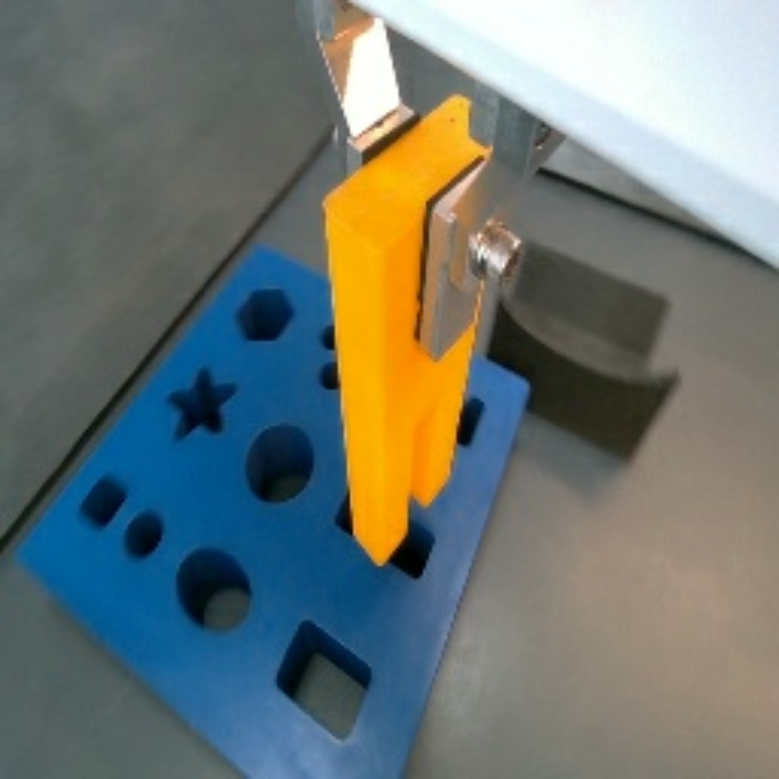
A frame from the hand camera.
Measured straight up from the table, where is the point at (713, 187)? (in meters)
It's 0.265m up.
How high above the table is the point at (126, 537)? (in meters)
Its height is 0.047m.
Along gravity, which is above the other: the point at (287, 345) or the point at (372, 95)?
It's the point at (372, 95).
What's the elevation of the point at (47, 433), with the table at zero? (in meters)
Its height is 0.020m.
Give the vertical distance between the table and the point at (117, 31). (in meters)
Its height is 0.132m.
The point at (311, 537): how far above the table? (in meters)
It's 0.050m up.
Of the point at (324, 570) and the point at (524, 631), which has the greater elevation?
The point at (324, 570) is higher.
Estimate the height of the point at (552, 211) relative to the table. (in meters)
It's 0.000m up.
